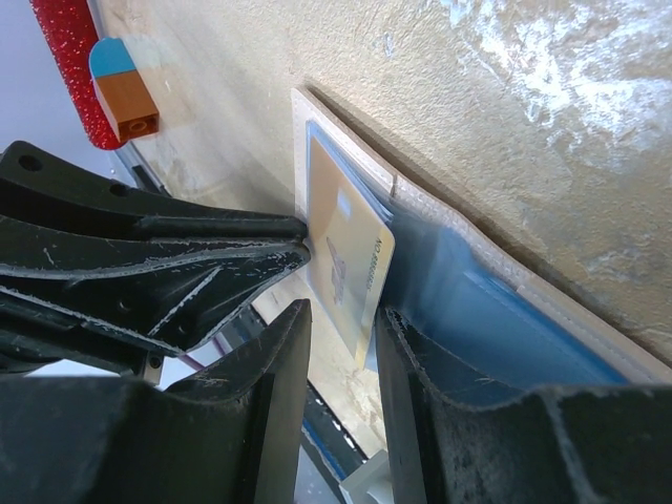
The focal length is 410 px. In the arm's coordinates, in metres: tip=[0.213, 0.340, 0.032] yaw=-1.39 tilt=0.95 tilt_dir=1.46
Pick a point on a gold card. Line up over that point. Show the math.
Gold card: at (351, 242)
Going straight down, the gripper lands at: (357, 299)
Error right in the picture ~ -0.004 m
Error up in the picture ~ 0.025 m
Picture right, in the arm's axes = (cos(yaw), sin(yaw)) = (cos(-1.39), sin(-1.39)) = (0.180, -0.984)
Picture up, in the arm's axes = (-sin(yaw), cos(yaw)) = (0.984, 0.180)
Move = error right * picture right + error up * picture up = -0.004 * (0.180, -0.984) + 0.025 * (0.984, 0.180) = (0.024, 0.008) m
Goal = tip + move = (0.213, 0.340) + (0.024, 0.008) = (0.237, 0.348) m
Length of the move = sqrt(0.024**2 + 0.008**2) = 0.025 m
Lined up to begin with (within 0.02 m)? 0.025 >= 0.02, so no
